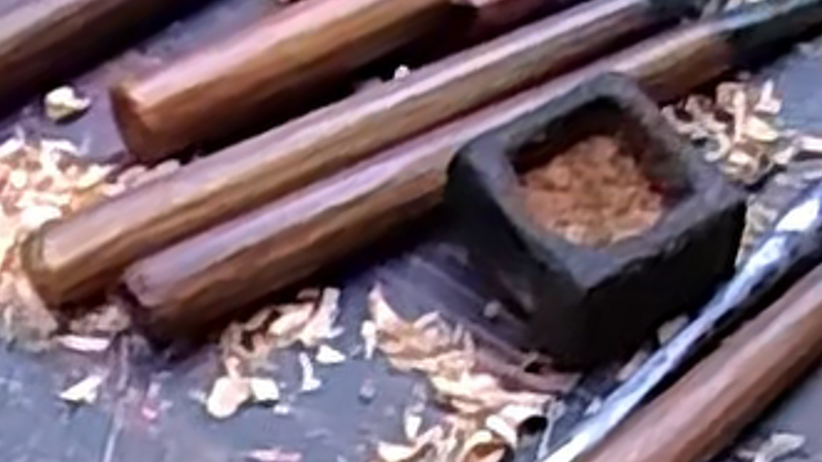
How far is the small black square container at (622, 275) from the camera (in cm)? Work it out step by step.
Edges: (476, 138), (633, 352)
Actual size ≈ 5.6 cm
Size in pixels = √((633 − 476)² + (352 − 138)²) = 265 px
Focal length ≈ 1770 px
Distance from the camera = focal length × actual size / size in pixels = 1770 × 5.6 / 265 = 37.4 cm
